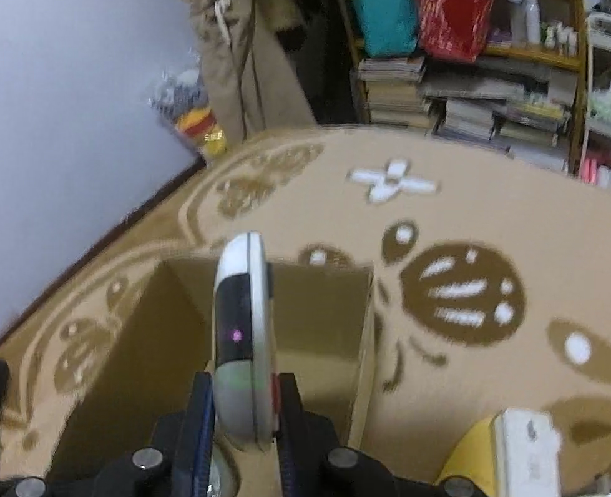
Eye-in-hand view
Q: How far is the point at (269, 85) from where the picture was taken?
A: It's 112.5 centimetres away.
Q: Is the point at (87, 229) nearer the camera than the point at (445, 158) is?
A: No.
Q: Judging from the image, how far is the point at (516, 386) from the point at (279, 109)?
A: Around 109.4 centimetres, point to point.
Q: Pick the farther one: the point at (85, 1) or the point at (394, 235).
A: That would be the point at (85, 1).
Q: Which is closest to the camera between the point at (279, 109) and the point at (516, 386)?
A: Should be the point at (516, 386).
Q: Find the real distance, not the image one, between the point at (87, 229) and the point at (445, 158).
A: It comes to 109.1 centimetres.
